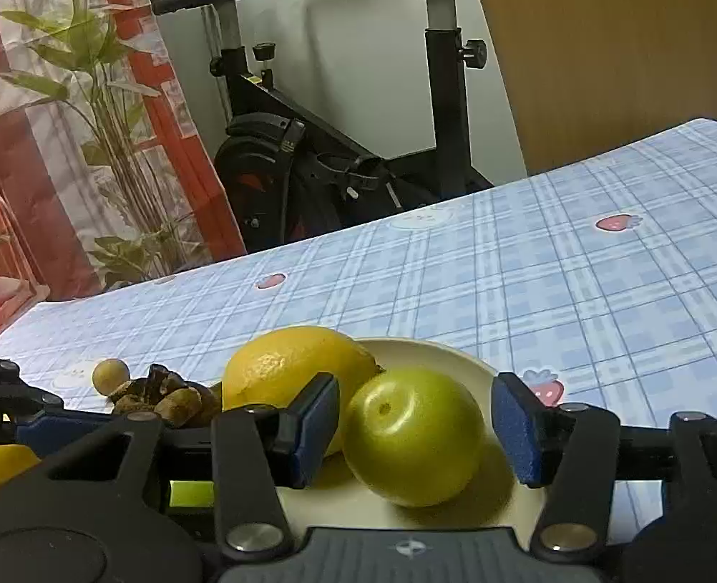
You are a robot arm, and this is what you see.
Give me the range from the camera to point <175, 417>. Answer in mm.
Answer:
188
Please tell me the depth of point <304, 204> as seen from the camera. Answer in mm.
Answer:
1281
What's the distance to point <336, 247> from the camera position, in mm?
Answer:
450
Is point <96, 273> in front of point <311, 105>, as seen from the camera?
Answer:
Yep
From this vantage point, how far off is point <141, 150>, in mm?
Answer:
1115
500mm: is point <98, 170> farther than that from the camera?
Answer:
Yep
